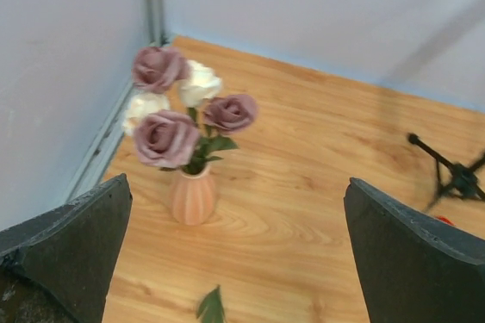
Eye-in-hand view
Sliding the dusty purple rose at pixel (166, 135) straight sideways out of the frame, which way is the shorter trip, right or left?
left

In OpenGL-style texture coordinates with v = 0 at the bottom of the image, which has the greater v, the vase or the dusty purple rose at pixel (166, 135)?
the dusty purple rose

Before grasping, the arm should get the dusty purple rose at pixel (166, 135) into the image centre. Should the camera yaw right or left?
left

